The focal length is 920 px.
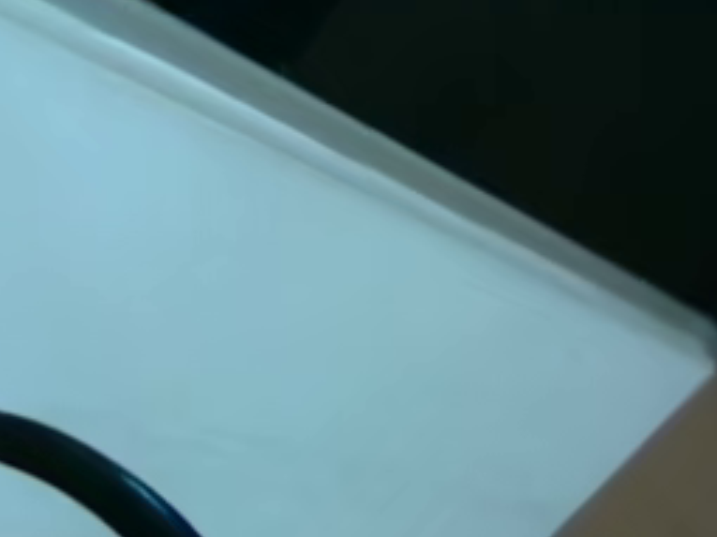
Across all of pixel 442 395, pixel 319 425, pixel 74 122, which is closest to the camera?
pixel 74 122

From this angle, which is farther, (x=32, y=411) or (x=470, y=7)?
(x=470, y=7)

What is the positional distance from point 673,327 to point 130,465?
1.815ft

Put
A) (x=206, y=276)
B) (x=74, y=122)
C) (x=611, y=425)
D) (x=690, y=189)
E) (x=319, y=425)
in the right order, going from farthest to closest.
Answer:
(x=611, y=425), (x=690, y=189), (x=319, y=425), (x=206, y=276), (x=74, y=122)

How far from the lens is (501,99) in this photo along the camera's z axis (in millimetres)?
651

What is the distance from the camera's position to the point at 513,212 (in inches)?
28.14

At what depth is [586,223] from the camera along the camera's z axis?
31.21 inches

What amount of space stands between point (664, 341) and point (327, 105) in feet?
1.596

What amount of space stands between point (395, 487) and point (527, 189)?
281mm

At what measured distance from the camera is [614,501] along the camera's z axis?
3.354 ft

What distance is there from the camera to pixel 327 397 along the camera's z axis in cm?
66.9

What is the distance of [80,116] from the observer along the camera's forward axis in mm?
429

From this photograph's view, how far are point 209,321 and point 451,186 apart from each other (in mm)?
197

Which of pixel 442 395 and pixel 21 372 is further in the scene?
pixel 442 395

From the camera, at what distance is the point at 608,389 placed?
898 mm

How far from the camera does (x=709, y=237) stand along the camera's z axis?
92.3 cm

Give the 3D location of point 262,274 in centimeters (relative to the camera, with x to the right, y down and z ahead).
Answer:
(-5.9, 0.4, 55.6)

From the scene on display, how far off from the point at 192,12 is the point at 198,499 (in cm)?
35.2

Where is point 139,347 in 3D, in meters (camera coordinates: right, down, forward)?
(-0.131, 0.047, 0.536)

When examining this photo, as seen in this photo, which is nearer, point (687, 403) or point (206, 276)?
point (206, 276)

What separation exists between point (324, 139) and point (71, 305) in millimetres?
171

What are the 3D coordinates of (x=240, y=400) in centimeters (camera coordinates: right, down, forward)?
(-8.2, 9.1, 61.7)

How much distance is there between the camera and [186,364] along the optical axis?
56.7 cm
